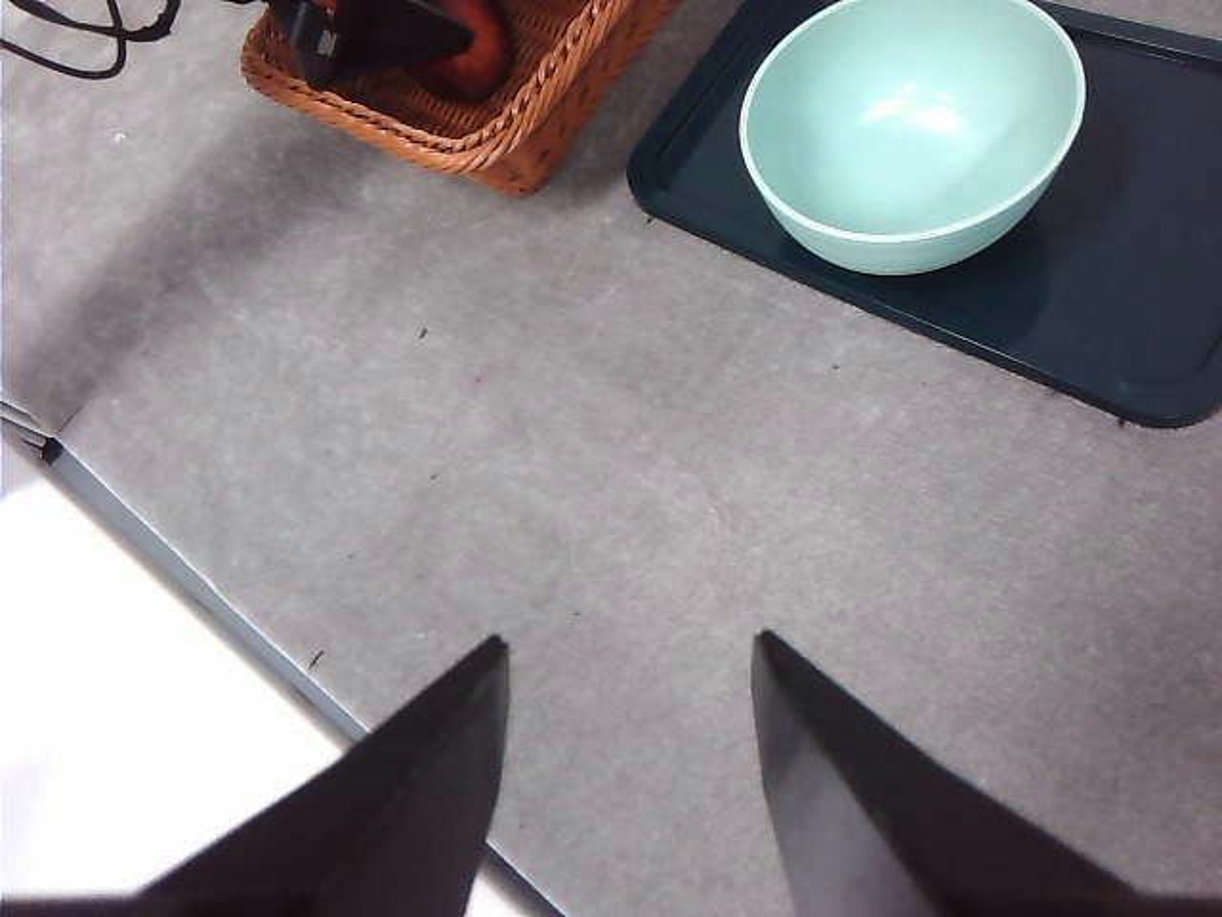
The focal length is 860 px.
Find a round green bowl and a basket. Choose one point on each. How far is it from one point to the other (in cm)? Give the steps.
Round green bowl: at (905, 125), depth ≈ 37.4 cm
Basket: at (506, 142), depth ≈ 36.4 cm
Difference in the image plane ≈ 17.2 cm
Depth difference = 37.4 - 36.4 = 1.0 cm
Distance = √(difference in the image plane² + depth difference²) = √(17.2² + 1.0²) = 17.2 cm
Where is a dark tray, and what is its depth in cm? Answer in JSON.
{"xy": [1096, 300], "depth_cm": 32.5}
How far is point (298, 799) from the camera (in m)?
0.080
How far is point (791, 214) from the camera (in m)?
0.317
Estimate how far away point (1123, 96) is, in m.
0.355
